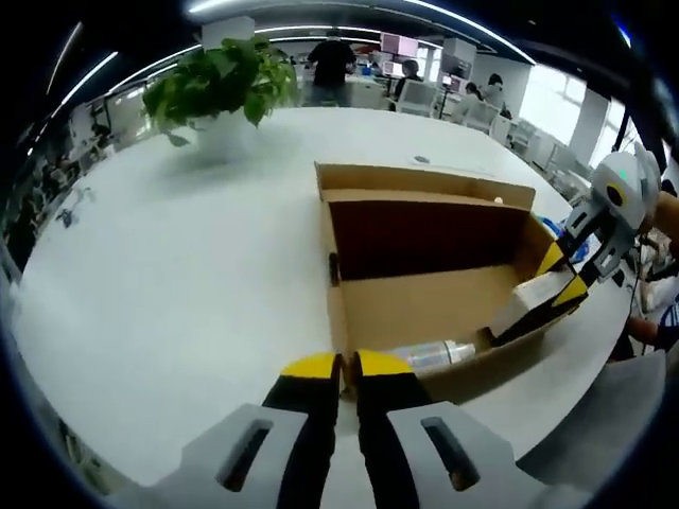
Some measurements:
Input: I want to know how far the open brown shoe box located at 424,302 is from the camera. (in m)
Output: ~0.234 m
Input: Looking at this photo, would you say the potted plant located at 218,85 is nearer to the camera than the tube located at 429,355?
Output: no
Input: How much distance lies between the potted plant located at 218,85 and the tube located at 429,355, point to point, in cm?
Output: ~50.7 cm
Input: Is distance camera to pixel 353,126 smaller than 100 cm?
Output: yes
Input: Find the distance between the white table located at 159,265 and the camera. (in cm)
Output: ~23.3 cm
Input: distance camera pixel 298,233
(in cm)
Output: ~29.3 cm
